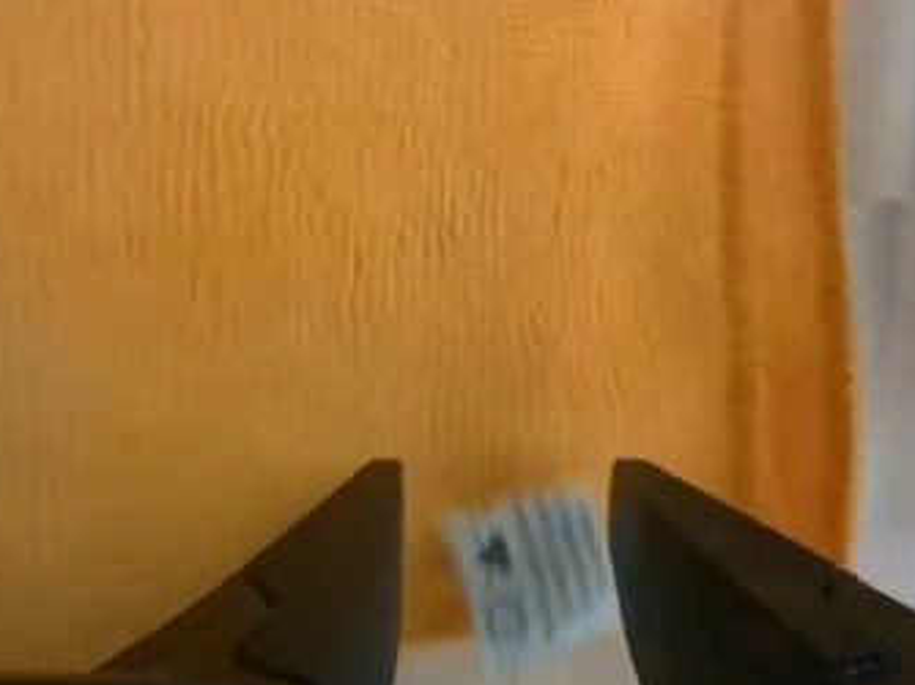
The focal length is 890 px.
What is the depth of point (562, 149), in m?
0.130
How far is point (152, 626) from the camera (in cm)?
11.2
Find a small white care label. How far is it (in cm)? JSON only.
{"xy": [530, 576], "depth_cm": 11.6}
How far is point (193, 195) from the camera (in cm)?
10.7
